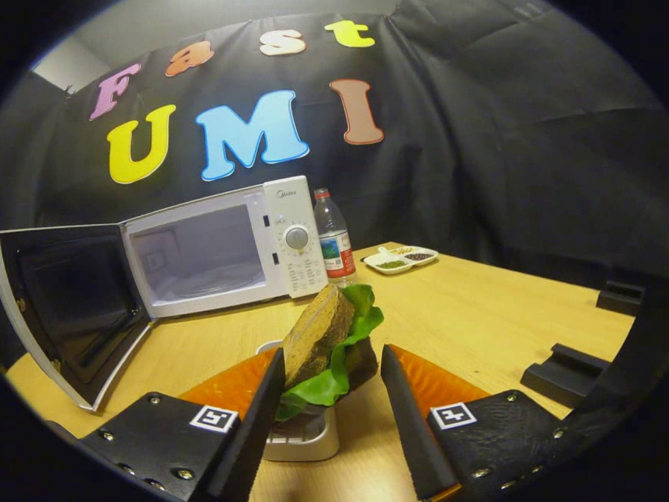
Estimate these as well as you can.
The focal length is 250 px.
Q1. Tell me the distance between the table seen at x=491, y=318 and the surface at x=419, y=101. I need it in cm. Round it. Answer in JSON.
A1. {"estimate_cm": 87}

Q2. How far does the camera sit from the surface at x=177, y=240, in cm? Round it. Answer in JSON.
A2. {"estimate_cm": 45}

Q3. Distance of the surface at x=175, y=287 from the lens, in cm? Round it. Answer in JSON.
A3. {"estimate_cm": 48}

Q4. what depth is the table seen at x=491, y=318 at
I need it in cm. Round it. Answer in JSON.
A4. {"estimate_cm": 26}

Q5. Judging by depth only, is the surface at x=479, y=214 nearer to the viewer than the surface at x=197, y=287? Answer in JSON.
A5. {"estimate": false}

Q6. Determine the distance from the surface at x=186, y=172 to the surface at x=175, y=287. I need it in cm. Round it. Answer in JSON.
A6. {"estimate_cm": 43}

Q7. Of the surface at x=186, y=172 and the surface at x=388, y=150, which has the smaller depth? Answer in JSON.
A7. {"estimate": "surface at x=186, y=172"}

